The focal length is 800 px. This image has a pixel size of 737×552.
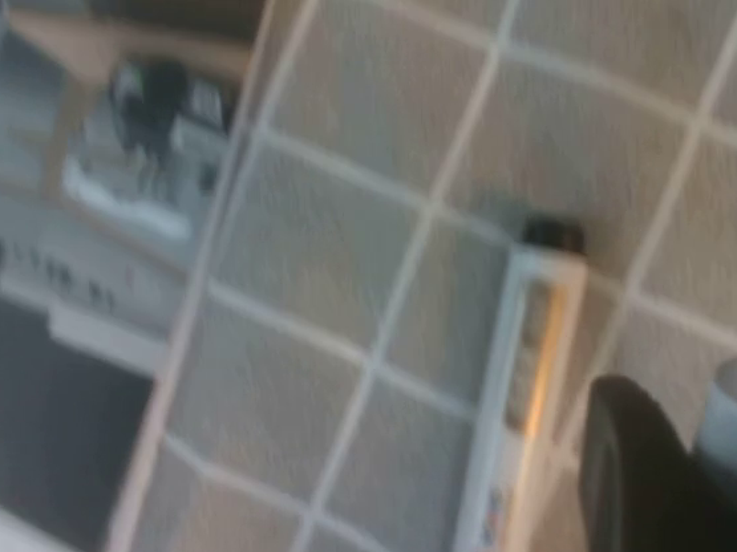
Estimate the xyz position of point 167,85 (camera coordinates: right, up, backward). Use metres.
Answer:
(-0.050, 0.047, -0.201)

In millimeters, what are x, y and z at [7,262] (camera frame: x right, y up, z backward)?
(-95, 4, -213)

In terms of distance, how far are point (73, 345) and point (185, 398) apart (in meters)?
0.034

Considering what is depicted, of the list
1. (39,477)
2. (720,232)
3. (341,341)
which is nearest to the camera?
(720,232)

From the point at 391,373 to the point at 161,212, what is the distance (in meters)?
0.070

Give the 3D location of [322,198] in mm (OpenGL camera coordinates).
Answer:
(-11, 19, -191)

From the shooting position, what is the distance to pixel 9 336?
21.3 cm

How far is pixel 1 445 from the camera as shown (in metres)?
0.213

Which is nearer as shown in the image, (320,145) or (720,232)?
(720,232)

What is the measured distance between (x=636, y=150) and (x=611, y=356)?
4.5cm

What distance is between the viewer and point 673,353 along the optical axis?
0.170 meters

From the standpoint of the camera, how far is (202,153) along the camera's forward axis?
0.652 feet

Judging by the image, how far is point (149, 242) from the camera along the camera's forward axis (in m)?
0.202

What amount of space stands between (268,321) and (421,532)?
0.201 ft

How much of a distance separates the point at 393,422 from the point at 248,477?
0.129ft

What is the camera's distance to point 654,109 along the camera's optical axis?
6.75 inches

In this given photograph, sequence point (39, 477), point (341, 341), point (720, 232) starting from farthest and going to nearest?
point (39, 477), point (341, 341), point (720, 232)

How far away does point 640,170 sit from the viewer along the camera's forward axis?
17.2cm

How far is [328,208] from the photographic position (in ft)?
0.626

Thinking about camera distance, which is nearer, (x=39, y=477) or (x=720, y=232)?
(x=720, y=232)

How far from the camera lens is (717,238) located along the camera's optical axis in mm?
168

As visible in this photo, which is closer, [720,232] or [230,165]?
[720,232]

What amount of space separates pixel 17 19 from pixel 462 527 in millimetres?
170
